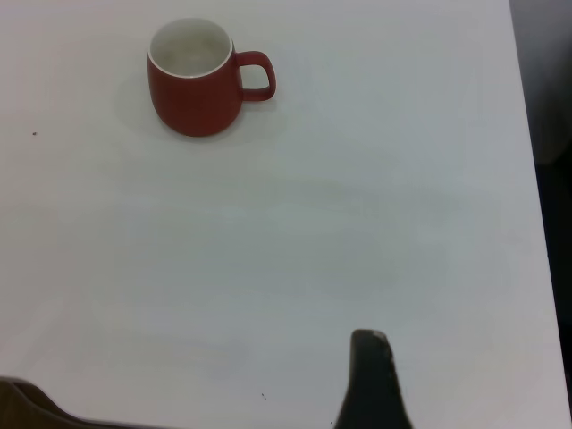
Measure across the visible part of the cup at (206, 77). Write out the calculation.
Real span ≈ 11.2 cm
Edge pixels: (169, 23), (235, 119)
Span in pixels = √((235 − 169)² + (119 − 23)²) = 116 px
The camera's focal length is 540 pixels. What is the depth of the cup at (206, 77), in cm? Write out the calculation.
Depth = focal length × real span ÷ span in pixels = 540 × 11.2 ÷ 116 = 52.1 cm
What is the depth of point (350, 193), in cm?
55.1
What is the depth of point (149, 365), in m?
0.46
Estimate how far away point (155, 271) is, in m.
0.50
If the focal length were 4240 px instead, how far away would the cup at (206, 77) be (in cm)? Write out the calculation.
Depth = focal length × real span ÷ span in pixels = 4240 × 11.2 ÷ 116 = 409.4 cm
